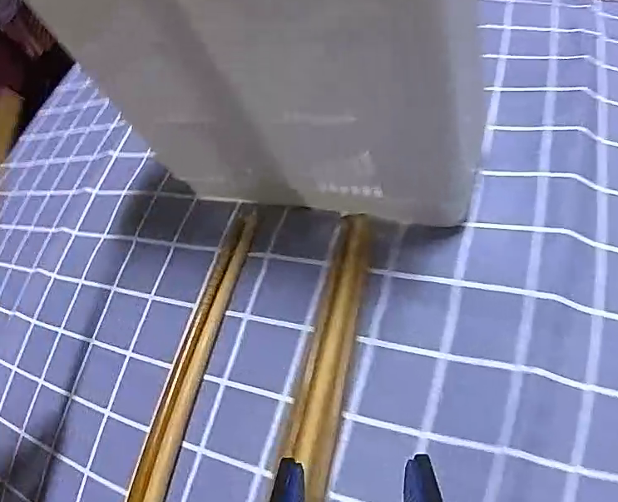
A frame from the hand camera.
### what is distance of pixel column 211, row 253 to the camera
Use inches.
8.9 in.

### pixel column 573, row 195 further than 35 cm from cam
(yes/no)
No.

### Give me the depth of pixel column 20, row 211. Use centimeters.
31.3 cm.

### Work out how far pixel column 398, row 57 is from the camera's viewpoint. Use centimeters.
12.5 cm.

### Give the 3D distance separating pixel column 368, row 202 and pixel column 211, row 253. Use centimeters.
7.5 cm.

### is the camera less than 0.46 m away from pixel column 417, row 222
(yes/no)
Yes.

